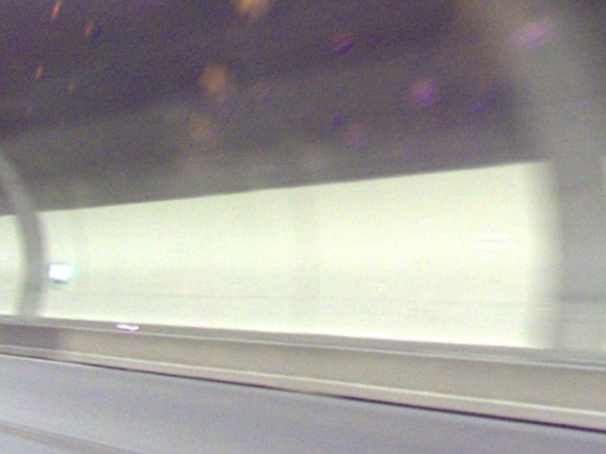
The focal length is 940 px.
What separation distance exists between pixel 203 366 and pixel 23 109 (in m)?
14.8

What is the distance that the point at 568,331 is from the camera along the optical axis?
14272 millimetres

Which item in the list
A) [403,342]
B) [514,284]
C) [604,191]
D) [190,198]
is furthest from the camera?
[190,198]

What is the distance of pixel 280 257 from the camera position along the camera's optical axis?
2041cm

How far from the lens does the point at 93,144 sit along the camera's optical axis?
80.2 ft

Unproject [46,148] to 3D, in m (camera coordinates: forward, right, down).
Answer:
(26.26, -6.52, -1.98)

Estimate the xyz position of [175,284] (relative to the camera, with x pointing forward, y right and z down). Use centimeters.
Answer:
(2356, -295, 136)

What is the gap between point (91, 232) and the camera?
26695 mm

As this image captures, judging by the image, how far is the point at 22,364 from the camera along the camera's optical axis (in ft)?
54.2

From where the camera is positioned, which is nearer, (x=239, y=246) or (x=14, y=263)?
(x=239, y=246)

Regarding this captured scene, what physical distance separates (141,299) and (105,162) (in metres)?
3.42

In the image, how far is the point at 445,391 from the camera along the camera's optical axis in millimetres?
9110

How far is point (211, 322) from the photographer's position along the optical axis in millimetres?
22053

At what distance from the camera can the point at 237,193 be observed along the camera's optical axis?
829 inches

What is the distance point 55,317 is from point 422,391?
66.8ft

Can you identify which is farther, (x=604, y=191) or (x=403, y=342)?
(x=403, y=342)

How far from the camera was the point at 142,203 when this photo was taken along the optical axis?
2432cm

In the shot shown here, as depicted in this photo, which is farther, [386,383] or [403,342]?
[403,342]

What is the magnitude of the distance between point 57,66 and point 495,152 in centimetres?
1160

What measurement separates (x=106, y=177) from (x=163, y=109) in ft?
14.1

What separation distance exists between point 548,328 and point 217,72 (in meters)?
8.40

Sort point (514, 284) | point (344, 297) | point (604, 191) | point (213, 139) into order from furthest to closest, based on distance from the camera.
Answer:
point (213, 139), point (344, 297), point (514, 284), point (604, 191)

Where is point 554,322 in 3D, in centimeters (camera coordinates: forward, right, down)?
(1454, 401, 149)
